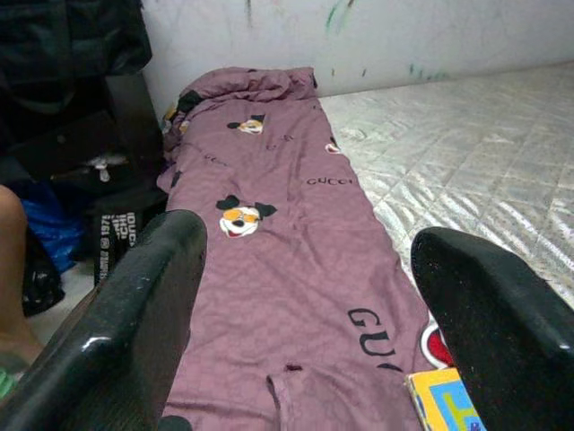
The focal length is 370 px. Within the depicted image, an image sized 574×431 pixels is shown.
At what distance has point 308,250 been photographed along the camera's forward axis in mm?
622

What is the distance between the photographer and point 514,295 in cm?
6.2

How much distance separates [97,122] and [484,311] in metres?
1.073

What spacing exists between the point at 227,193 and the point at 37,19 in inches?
22.12

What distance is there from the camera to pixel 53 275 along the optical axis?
3.799 feet

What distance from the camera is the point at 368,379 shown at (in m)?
0.369

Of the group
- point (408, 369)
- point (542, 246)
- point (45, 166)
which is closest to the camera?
point (408, 369)

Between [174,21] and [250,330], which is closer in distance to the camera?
[250,330]

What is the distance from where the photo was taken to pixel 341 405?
0.325 m

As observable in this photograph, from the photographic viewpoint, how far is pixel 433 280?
9.1 centimetres

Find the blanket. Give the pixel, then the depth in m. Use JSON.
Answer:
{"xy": [279, 260], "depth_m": 0.618}

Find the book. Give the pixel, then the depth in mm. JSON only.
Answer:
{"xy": [444, 405], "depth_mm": 390}

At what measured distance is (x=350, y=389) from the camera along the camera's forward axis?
35.0cm

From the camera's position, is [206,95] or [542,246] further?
[206,95]

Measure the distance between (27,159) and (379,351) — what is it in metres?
1.023

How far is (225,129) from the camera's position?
110.1cm

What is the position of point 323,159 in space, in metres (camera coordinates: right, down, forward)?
(0.085, -0.134, 0.889)

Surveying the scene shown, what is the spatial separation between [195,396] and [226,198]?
0.449 m

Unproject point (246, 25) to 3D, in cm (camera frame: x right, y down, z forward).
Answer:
(-14.1, -63.6, 122.5)
